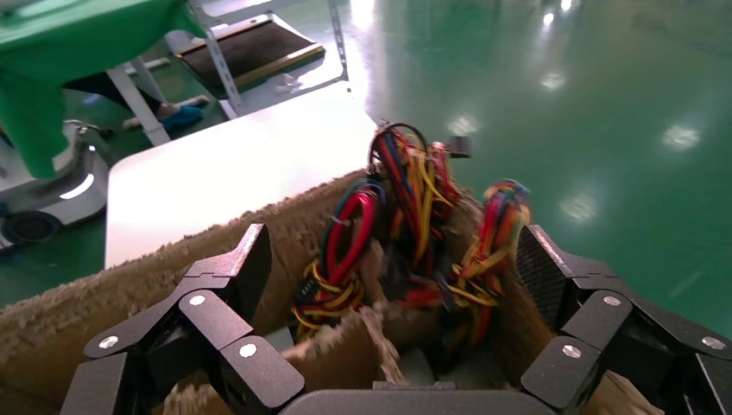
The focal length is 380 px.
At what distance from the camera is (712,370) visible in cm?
7.9

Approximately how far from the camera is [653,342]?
0.090 meters

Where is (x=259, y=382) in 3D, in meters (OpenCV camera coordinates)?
(-0.021, 0.033, 0.073)

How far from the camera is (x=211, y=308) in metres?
0.095

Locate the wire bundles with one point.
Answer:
(406, 233)

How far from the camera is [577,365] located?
0.076 meters

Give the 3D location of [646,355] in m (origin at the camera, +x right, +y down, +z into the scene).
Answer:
(0.067, 0.035, 0.090)

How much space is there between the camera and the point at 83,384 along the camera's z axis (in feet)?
0.240

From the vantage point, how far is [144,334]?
0.087 meters

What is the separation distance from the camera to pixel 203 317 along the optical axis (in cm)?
9.2

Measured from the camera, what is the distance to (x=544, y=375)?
73 millimetres
